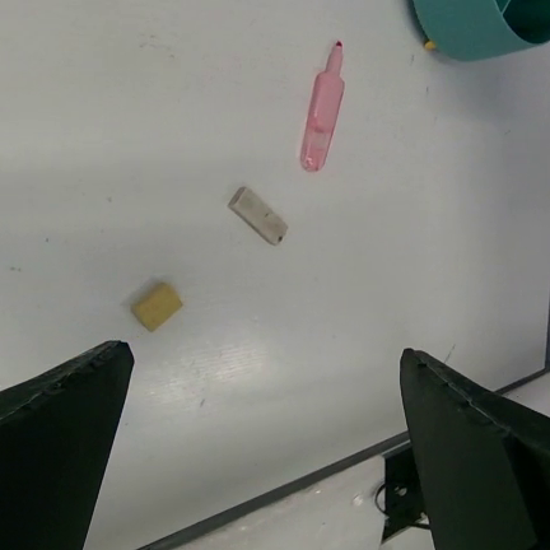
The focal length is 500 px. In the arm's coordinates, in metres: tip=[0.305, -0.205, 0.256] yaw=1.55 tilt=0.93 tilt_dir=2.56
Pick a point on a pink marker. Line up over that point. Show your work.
Pink marker: pixel (329, 85)
Where the gripper would land: (72, 285)
Error right in the image ~ 0.213 m
Error up in the image ~ 0.162 m
Image right, in the arm's axes = (cos(yaw), sin(yaw)) = (cos(1.55), sin(1.55)) = (0.021, 1.000)
Image up, in the arm's axes = (-sin(yaw), cos(yaw)) = (-1.000, 0.021)
Move = error right * image right + error up * image up = 0.213 * (0.021, 1.000) + 0.162 * (-1.000, 0.021) = (-0.158, 0.216) m
Goal = tip + move = (0.305, -0.205) + (-0.158, 0.216) = (0.147, 0.011) m
Length of the move = sqrt((-0.158)**2 + 0.216**2) = 0.268 m
Lined up before the move (within 0.02 m)? 0.268 >= 0.02, so no
